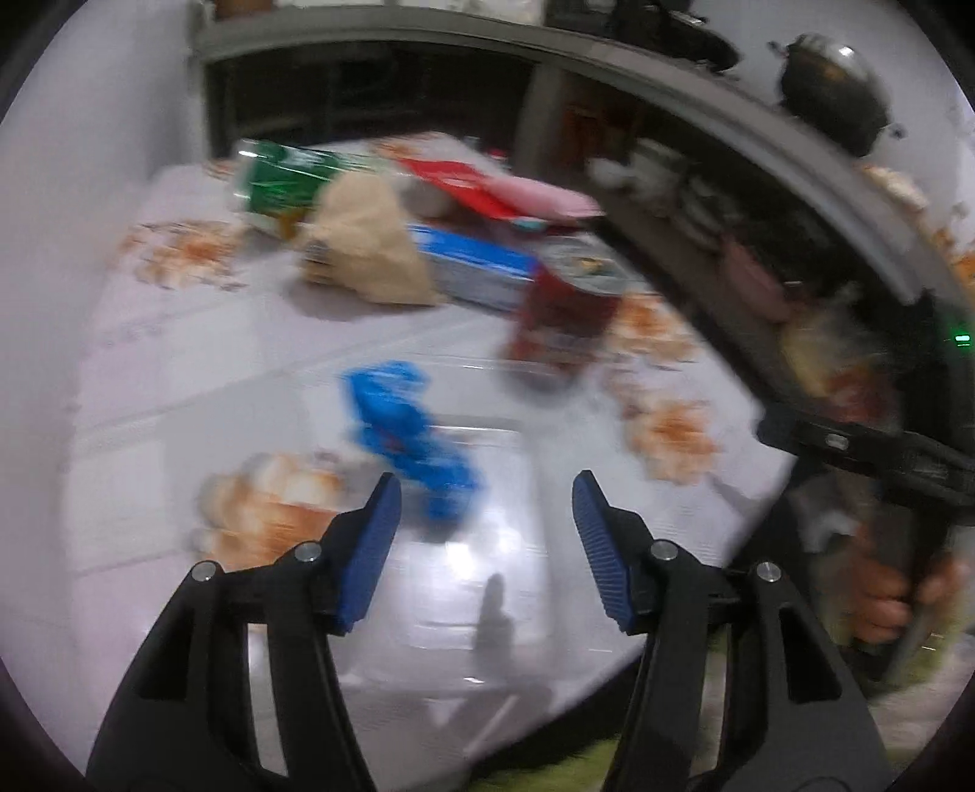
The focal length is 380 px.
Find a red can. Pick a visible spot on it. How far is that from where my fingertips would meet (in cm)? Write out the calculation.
Where the fingertips would meet: at (488, 485), depth ≈ 13.1 cm
Red can: at (566, 317), depth ≈ 21.3 cm
Forward = object depth - fingertip depth = 21.3 - 13.1 = 8.2 cm
Right of the fingertips ≈ 4.5 cm
Down from the fingertips ≈ -7.6 cm
Straight-line distance = sqrt(forward^2 + right^2 + down^2) = sqrt(8.2^2 + 4.5^2 + (-7.6)^2) = 12.1 cm
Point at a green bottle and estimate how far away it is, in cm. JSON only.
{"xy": [287, 180], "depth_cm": 25.0}
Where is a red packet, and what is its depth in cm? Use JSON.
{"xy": [464, 183], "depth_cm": 37.4}
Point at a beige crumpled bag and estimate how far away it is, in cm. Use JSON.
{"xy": [372, 243], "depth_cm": 23.4}
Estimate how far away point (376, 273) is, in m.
0.25
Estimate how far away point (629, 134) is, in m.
1.00
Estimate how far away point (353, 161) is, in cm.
29.0
